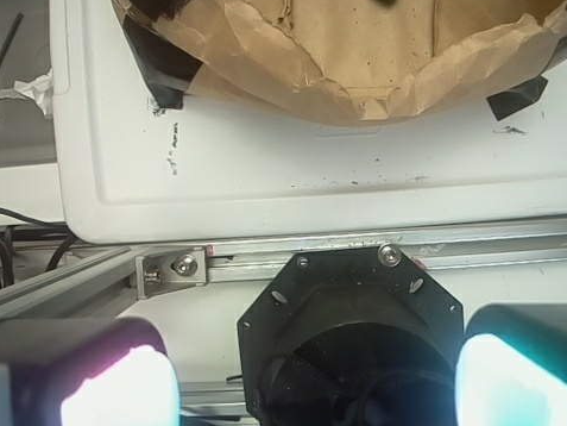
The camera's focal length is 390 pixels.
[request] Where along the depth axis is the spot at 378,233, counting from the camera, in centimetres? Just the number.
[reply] 27.4
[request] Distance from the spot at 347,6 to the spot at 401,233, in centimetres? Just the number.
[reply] 16.4
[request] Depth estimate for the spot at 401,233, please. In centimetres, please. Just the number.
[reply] 27.2
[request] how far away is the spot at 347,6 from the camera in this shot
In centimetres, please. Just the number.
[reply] 26.7
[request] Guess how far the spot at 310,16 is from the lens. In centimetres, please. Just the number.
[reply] 26.8
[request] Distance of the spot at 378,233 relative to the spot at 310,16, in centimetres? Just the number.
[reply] 16.0
